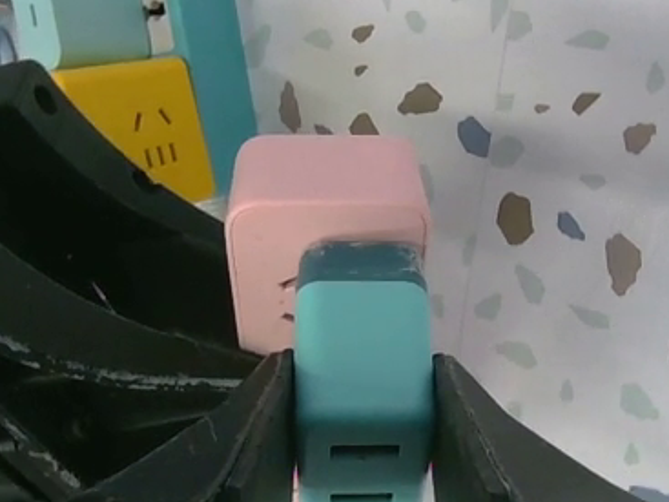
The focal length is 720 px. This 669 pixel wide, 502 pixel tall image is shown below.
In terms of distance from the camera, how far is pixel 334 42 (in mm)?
287

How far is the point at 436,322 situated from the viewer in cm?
29.0

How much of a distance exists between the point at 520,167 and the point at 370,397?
14.5cm

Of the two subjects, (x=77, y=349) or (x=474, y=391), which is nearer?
(x=474, y=391)

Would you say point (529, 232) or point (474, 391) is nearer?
point (474, 391)

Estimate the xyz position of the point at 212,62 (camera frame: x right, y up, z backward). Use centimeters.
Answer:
(-5.1, 7.8, -30.7)

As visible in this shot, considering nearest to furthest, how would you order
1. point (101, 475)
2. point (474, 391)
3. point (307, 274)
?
point (474, 391)
point (307, 274)
point (101, 475)

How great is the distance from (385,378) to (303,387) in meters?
0.015

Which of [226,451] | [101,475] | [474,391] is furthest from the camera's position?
[101,475]

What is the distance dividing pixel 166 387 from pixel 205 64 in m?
0.178

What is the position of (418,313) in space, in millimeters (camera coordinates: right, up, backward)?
(16, -12, -136)

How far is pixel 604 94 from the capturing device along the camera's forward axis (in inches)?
8.85

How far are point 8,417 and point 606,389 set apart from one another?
0.630 feet

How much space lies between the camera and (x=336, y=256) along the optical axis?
0.148 metres

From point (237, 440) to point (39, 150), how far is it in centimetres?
11.0

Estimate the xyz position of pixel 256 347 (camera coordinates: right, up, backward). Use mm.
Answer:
(-19, -24, -176)

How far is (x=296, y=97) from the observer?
0.307 m

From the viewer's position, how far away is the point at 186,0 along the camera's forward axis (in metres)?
0.296

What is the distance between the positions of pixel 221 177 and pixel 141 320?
0.112 m

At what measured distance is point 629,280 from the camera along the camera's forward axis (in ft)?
0.767

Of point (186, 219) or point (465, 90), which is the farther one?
point (465, 90)

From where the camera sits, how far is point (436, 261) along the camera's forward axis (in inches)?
11.12

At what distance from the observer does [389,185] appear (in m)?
0.151
